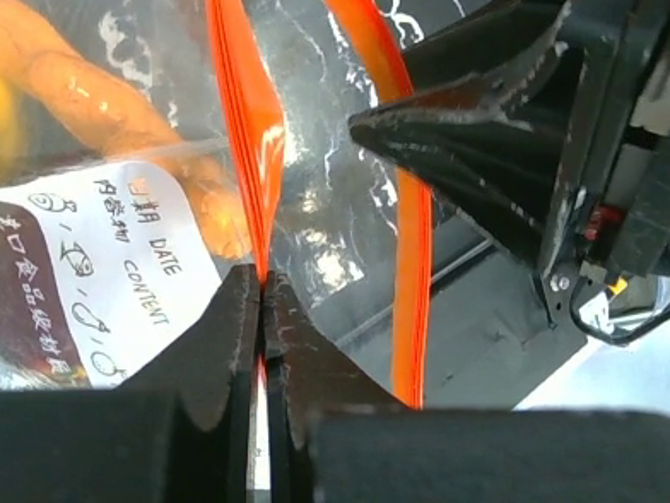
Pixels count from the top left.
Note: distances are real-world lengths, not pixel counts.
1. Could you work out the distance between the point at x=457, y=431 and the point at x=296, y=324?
7.7 centimeters
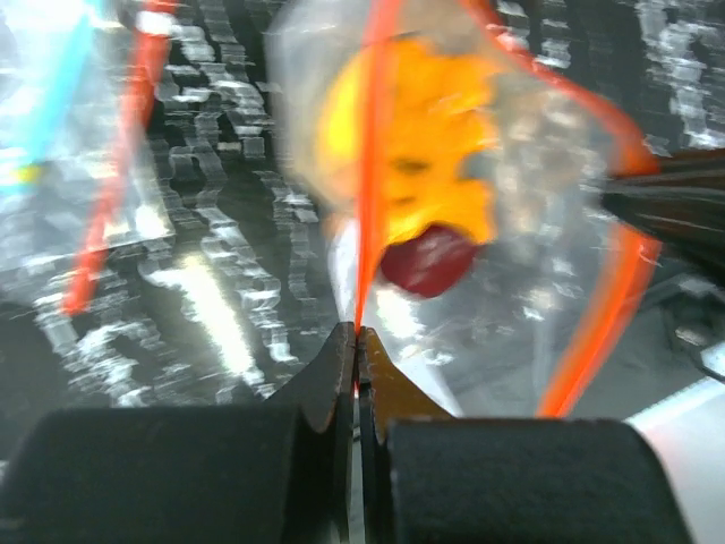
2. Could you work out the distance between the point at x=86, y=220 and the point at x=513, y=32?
40.3 centimeters
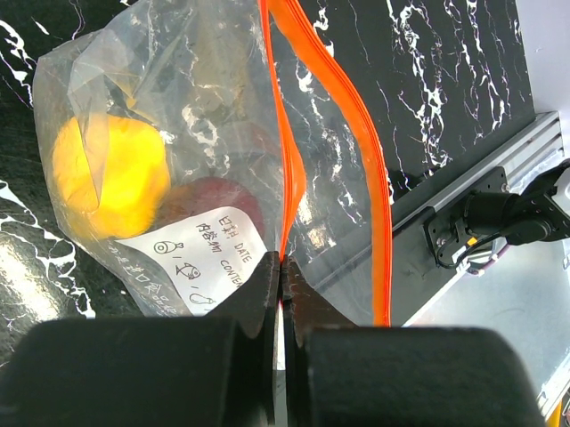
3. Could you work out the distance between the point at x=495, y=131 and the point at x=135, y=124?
55.4 centimeters
